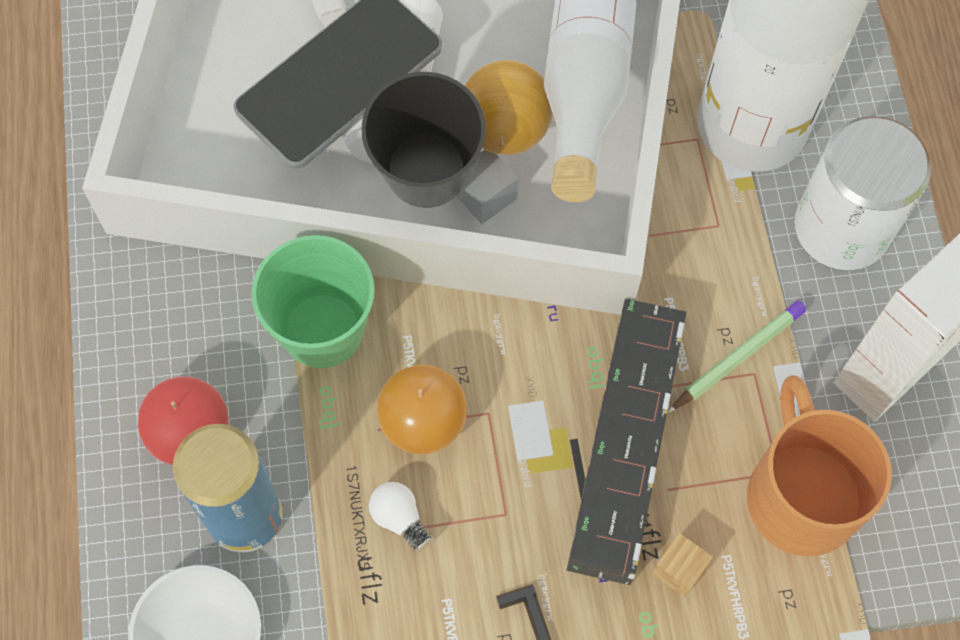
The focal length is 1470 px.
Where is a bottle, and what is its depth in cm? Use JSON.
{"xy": [586, 85], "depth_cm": 101.8}
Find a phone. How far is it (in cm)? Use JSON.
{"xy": [335, 78], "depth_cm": 109.2}
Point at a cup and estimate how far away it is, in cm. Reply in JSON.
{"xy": [314, 299], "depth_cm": 108.6}
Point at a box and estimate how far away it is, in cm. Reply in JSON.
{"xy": [907, 336], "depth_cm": 93.9}
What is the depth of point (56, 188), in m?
1.81
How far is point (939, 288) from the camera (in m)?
0.92
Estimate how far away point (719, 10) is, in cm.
119.1
